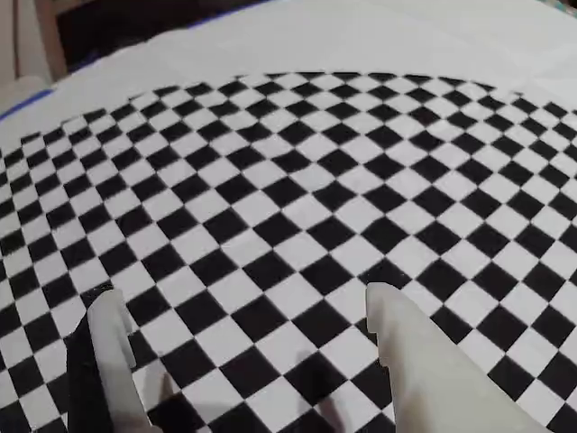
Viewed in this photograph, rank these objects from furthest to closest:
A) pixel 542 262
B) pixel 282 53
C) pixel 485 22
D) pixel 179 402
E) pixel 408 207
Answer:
pixel 485 22 → pixel 282 53 → pixel 408 207 → pixel 542 262 → pixel 179 402

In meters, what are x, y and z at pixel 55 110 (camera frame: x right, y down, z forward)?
(-0.239, -0.091, 0.369)

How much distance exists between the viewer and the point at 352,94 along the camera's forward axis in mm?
360

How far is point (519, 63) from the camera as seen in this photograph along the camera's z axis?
40.7 cm

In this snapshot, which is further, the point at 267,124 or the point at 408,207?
the point at 267,124

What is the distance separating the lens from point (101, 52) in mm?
849

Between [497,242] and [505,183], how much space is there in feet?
0.167

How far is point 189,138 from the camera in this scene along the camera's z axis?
325mm

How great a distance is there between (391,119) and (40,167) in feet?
0.863

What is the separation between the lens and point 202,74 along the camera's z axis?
39.2cm

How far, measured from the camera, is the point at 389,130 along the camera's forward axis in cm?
32.7

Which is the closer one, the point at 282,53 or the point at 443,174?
the point at 443,174

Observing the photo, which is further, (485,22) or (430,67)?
(485,22)

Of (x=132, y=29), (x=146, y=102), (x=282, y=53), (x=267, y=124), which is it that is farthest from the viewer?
(x=132, y=29)

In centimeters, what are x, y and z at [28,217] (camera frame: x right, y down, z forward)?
(-19.8, 0.3, 27.4)

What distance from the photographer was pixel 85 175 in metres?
0.302

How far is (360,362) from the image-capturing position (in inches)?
8.15

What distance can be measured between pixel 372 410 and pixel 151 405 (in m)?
0.096

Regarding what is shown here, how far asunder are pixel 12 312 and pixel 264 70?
275 millimetres

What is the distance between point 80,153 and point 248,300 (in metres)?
0.188

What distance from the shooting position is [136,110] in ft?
1.171

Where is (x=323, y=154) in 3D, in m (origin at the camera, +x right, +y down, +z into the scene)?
(-0.001, -0.036, 0.308)

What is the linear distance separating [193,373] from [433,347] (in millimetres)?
150
